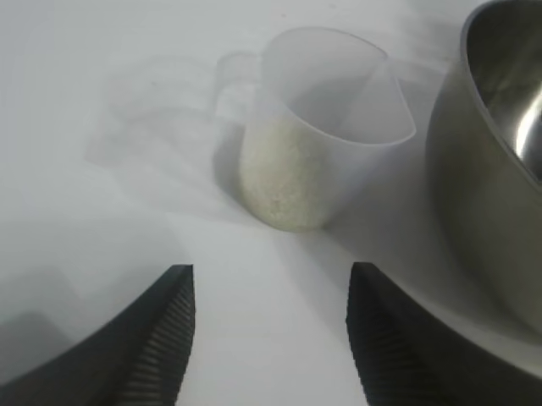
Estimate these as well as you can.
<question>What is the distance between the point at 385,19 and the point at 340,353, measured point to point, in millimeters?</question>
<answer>Approximately 298 millimeters.</answer>
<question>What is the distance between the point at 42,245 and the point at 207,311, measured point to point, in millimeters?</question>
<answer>Approximately 71 millimeters.</answer>
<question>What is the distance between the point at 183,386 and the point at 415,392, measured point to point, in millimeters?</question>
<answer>Approximately 107 millimeters.</answer>
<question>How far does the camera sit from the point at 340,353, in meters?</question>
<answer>Approximately 0.187 meters.</answer>
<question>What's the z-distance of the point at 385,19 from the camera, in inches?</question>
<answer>Approximately 15.0 inches.</answer>
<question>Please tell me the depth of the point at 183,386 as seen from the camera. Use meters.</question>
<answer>Approximately 0.159 meters.</answer>
